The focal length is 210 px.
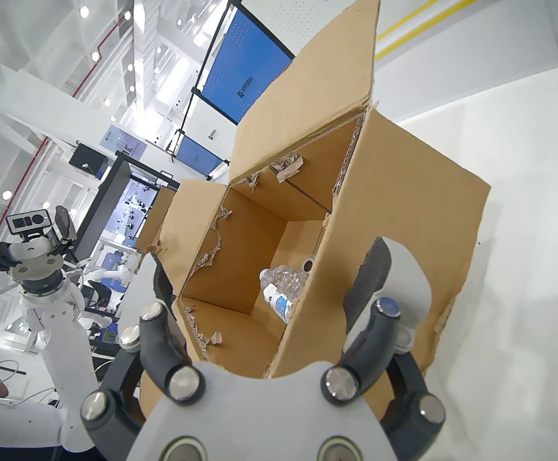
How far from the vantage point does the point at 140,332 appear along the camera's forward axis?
0.263 feet

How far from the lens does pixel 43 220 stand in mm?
372

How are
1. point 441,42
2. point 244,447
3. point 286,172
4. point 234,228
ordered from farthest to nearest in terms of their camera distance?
point 441,42 → point 234,228 → point 286,172 → point 244,447

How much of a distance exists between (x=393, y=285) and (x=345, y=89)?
16.5cm

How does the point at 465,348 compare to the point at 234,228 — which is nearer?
the point at 465,348

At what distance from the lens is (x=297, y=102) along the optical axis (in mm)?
222

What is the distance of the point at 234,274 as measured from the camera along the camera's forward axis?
1.442 feet

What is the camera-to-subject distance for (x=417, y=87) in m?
1.124

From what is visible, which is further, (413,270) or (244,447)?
(413,270)

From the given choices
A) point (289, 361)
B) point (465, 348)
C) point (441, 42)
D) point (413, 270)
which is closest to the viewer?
point (413, 270)

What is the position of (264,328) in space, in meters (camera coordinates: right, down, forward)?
(-0.019, 0.172, 0.401)

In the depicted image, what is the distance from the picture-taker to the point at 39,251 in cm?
32.3

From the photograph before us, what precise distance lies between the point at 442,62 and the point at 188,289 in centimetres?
166.6

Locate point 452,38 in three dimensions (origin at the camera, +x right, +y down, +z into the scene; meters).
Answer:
(1.019, -1.149, 1.032)

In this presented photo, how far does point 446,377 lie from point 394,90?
165.7 cm

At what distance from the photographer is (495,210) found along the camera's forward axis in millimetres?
189

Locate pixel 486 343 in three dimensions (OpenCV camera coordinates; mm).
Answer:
(176, 86, 165)

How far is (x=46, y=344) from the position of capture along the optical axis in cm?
37.9

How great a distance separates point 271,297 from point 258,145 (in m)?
0.233

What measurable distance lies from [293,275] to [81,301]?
46.0 cm

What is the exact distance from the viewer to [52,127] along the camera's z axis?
2473 mm

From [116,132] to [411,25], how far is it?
357.2cm
